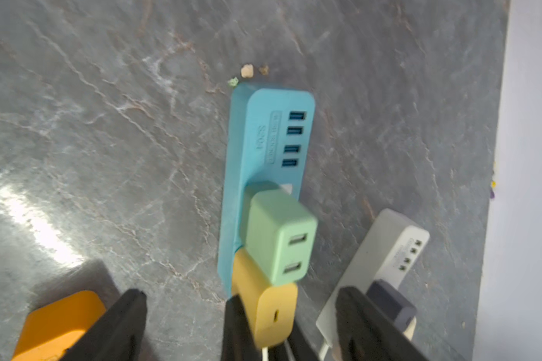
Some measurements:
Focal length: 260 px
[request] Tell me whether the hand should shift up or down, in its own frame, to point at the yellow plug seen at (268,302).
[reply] down
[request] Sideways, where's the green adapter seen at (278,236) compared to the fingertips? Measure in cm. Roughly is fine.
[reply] right: 2 cm
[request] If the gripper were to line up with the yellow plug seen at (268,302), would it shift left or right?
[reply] right
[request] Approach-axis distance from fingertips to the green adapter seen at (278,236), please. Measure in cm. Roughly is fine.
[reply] 3 cm
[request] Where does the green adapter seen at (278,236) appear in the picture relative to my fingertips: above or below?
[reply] above
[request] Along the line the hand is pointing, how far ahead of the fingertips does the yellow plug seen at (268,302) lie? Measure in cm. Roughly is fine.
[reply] 2 cm
